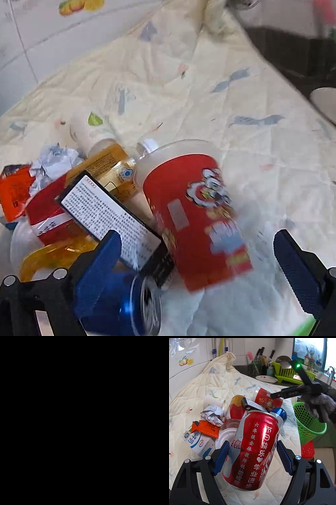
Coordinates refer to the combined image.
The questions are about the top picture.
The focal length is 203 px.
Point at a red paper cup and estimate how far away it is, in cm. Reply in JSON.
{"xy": [196, 215], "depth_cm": 14.4}
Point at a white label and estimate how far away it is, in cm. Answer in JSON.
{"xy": [110, 215], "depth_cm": 16.9}
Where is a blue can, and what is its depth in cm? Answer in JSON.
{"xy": [130, 307], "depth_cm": 10.9}
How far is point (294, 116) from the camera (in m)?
0.292
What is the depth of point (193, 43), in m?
0.325
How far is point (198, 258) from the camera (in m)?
0.134
